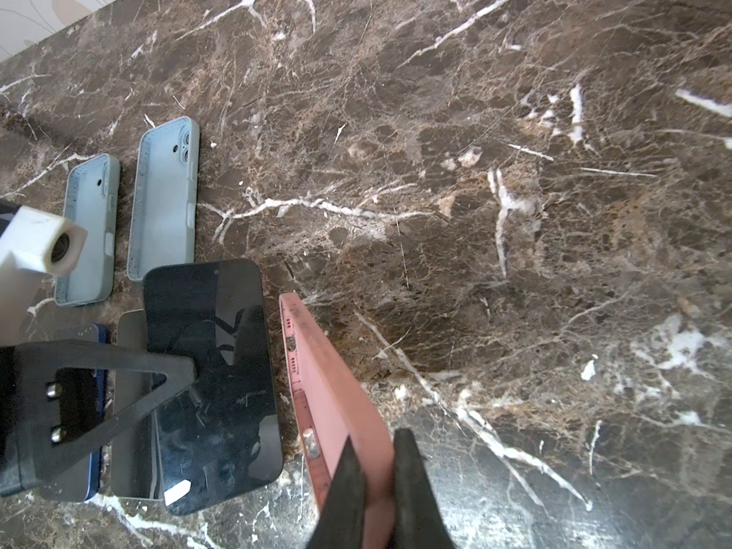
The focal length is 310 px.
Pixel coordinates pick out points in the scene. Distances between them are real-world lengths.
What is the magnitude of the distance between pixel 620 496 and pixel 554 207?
15.6cm

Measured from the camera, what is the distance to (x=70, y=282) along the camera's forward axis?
34.9 centimetres

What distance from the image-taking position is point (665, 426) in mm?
156

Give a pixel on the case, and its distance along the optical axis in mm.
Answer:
[336, 395], 96 mm

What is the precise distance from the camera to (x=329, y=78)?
10.66 inches

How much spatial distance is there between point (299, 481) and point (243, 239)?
0.612 feet

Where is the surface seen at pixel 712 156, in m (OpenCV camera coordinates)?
(0.199, -0.064, 0.166)

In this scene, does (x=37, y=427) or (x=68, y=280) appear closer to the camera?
(x=37, y=427)

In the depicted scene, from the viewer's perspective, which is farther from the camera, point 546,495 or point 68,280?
point 68,280

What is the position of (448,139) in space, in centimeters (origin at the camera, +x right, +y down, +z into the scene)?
(6.1, -9.4, 22.3)

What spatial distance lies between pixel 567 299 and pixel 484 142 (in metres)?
0.114

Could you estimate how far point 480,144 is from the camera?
0.214 meters

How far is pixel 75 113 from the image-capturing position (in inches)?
15.83

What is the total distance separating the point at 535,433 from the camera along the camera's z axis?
177 millimetres

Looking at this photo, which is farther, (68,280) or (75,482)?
(68,280)

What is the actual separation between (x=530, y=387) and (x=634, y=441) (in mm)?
55

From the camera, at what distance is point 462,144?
0.718 feet

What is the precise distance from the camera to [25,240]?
0.176 meters

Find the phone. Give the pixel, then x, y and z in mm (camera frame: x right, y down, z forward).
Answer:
[213,371], at (-100, 59, 207)
